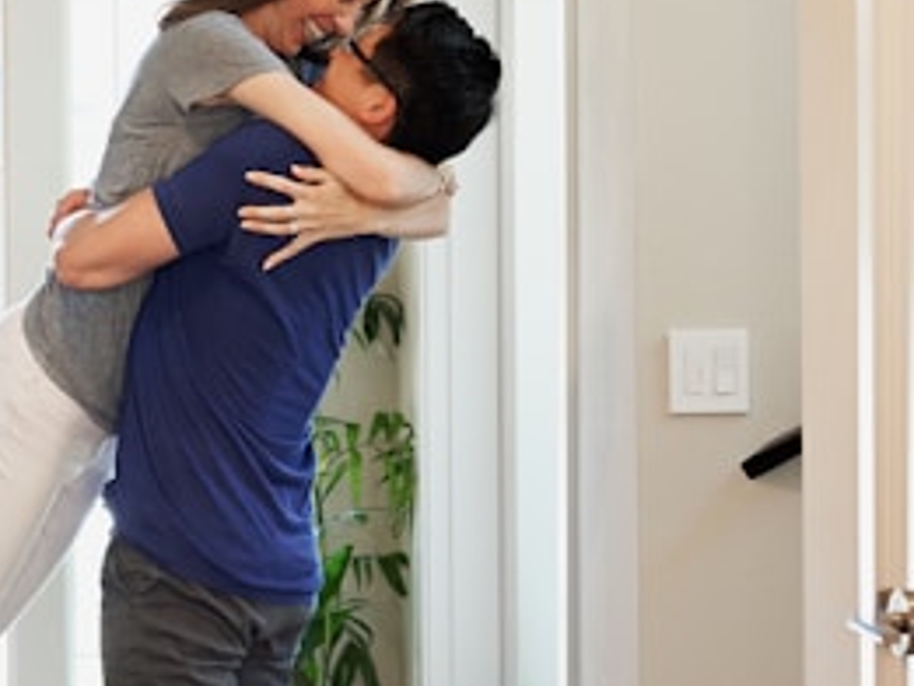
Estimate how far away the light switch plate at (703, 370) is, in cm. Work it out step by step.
Edges: (708, 327), (708, 416)
True size ≈ 11.6 cm
Apparent size = 416 - 327 = 89 px
Focal length ≈ 2470 px
Depth = focal length * true size / apparent size = 2470 * 11.6 / 89 = 321.9 cm
